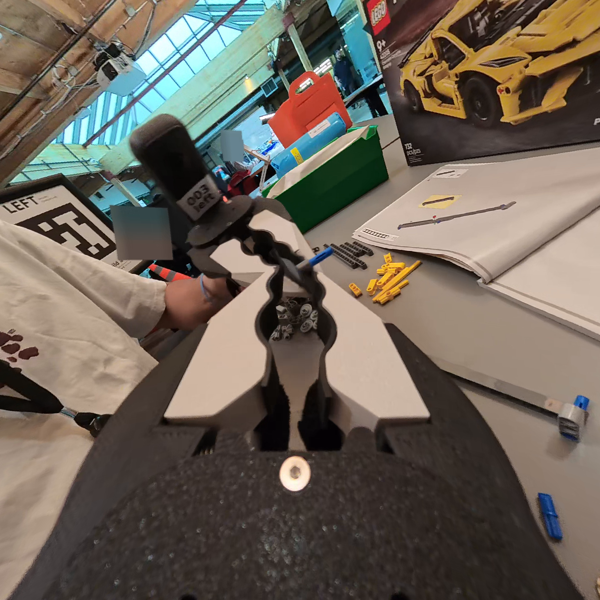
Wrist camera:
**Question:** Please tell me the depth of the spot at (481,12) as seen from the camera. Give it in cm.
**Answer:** I'd say 28.2 cm.

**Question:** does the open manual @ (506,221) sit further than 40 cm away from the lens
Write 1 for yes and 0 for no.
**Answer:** 0

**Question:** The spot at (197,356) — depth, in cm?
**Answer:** 8.1 cm.

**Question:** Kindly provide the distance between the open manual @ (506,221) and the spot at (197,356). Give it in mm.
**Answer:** That's roughly 296 mm.

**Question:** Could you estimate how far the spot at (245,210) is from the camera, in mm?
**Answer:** It's about 229 mm away.

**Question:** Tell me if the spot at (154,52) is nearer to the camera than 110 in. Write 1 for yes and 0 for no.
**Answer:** 0

